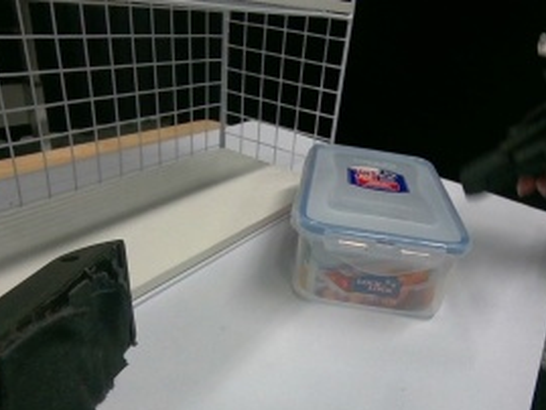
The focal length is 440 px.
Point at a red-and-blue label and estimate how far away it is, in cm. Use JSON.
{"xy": [370, 177], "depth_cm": 37.8}
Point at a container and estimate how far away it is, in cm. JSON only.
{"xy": [376, 222], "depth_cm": 31.2}
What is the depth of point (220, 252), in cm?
36.8
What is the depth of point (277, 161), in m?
0.565
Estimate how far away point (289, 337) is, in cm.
29.4
